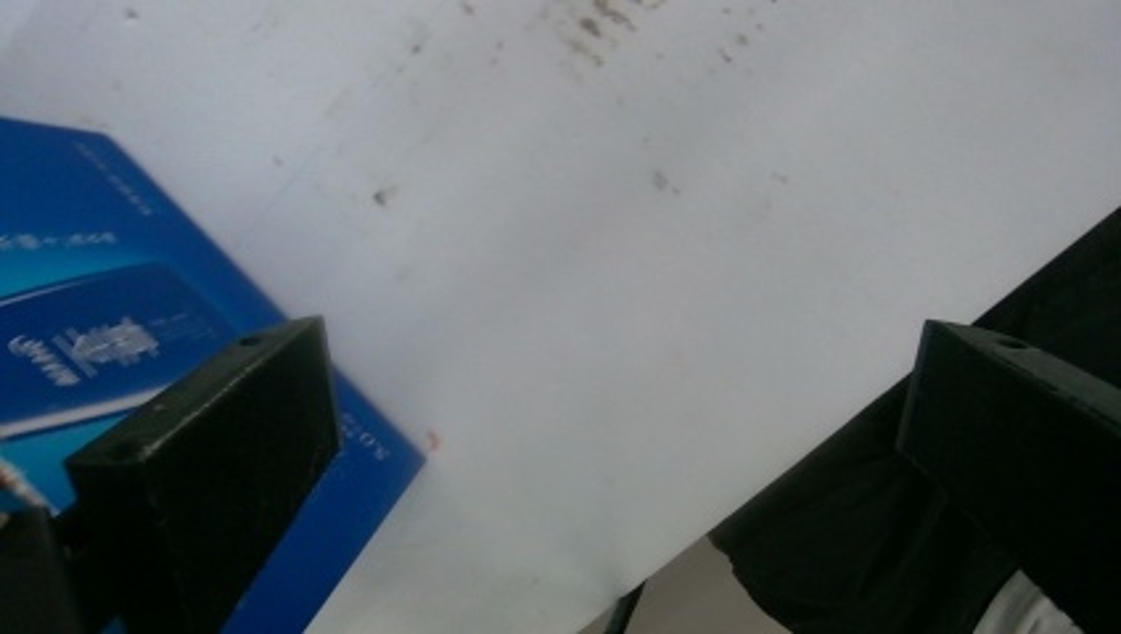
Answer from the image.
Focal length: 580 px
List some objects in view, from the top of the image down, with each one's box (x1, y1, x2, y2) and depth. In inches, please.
1. blue box: [0, 119, 423, 631]; 8.8 in
2. black cloth: [711, 211, 1121, 634]; 17.2 in

